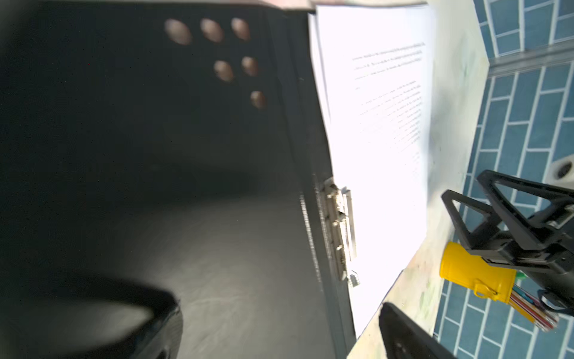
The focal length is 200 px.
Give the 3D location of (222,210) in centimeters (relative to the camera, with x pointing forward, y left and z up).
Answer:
(10.6, 3.0, -0.8)

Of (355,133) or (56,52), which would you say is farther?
(355,133)

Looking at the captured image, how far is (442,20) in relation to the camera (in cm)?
26.2

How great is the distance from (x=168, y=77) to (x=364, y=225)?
203 millimetres

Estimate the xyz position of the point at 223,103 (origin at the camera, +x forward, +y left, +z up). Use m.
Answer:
(0.096, 0.027, 0.041)

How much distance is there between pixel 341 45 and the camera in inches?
5.70

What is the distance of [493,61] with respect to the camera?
1.697 ft

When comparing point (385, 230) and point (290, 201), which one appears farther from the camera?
point (385, 230)

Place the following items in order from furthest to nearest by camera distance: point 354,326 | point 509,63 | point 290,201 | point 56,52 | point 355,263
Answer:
point 509,63 > point 354,326 > point 355,263 > point 290,201 > point 56,52

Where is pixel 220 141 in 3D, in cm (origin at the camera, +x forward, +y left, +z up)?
(9.8, 2.9, 2.4)

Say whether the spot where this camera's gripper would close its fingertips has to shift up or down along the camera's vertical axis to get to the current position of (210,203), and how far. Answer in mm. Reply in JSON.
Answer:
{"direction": "up", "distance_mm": 46}

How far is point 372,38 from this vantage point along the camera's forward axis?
0.17m

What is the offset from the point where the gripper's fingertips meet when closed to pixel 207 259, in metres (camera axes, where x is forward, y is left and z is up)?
(0.012, 0.037, 0.019)

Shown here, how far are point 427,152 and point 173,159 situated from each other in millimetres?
355

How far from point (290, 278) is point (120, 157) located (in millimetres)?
122

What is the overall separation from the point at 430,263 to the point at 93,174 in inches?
21.83

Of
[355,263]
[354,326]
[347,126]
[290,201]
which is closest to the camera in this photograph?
[290,201]

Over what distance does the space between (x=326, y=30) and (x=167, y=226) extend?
14.7 cm

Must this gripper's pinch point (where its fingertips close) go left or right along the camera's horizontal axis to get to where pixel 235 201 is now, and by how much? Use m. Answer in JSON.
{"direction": "left", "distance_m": 0.023}

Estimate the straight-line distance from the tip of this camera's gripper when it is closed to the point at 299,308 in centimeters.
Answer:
7.7

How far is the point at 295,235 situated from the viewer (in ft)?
0.47

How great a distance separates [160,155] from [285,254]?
0.10 m

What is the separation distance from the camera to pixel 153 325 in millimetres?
78

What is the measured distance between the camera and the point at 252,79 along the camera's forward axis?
4.09 inches

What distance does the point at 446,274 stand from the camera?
491 mm

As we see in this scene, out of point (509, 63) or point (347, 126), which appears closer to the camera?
point (347, 126)

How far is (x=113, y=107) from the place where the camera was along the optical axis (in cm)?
7.2
